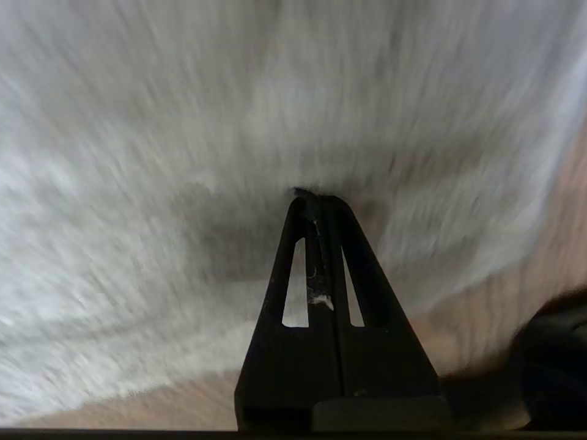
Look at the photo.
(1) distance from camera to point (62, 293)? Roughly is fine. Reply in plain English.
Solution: Around 120 mm.
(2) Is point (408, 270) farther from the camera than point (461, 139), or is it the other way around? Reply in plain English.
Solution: Point (408, 270) is farther.
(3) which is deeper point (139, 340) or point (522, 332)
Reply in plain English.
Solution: My answer is point (522, 332).
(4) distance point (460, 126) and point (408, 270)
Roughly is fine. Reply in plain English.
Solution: Just about 69 mm.
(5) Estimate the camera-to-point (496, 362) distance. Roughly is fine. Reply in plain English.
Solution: Its depth is about 284 mm.
